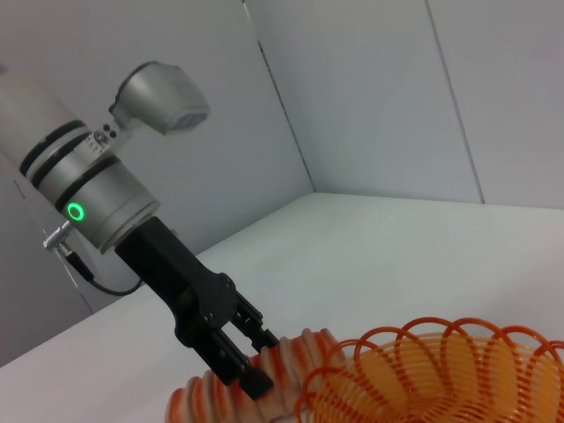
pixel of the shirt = No shirt visible
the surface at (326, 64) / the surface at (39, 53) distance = 44.1 cm
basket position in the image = (441, 380)
